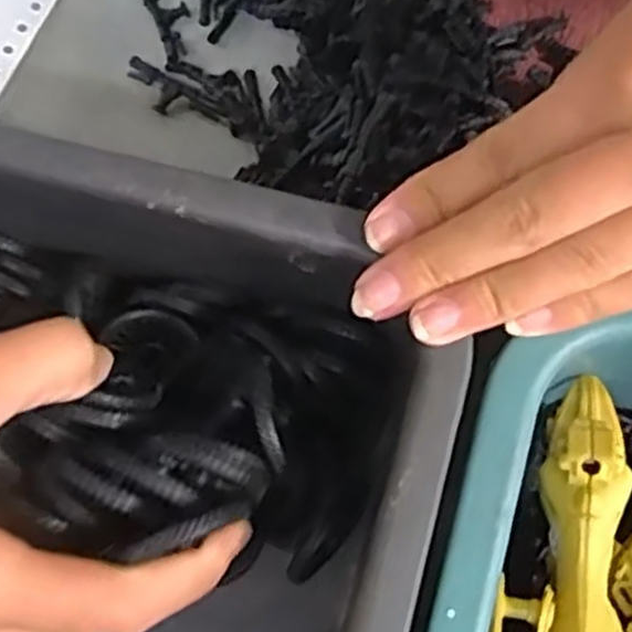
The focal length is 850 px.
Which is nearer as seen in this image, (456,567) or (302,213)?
(456,567)

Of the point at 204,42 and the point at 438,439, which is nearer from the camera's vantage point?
the point at 438,439

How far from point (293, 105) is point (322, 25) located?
0.035 m

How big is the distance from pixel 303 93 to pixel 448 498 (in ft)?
0.626

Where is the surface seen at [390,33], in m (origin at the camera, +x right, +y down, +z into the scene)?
(0.029, -0.109, 0.329)

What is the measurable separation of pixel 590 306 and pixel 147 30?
24.8 centimetres

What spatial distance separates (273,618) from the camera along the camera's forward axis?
297 millimetres

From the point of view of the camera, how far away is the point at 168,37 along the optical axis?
0.373m

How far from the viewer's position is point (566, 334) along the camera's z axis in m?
0.221

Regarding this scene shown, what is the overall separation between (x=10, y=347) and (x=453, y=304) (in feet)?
0.366

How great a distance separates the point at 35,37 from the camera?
14.84 inches

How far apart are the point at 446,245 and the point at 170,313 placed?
116 mm

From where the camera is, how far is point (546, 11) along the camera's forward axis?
1.207 feet

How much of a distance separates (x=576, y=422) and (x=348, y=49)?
0.167 m

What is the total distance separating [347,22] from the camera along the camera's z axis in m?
0.318

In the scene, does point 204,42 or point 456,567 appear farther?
point 204,42

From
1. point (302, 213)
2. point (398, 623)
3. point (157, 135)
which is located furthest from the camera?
point (157, 135)

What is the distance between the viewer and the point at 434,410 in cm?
21.9

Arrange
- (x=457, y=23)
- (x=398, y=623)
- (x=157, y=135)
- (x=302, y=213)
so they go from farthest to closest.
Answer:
(x=157, y=135)
(x=457, y=23)
(x=302, y=213)
(x=398, y=623)

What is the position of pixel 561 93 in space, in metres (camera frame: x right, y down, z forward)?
(0.059, -0.053, 0.200)

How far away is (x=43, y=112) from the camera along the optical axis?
0.366 metres

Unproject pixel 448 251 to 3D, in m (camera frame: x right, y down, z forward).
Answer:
(0.034, -0.016, 0.215)

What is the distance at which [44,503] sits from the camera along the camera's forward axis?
0.782ft
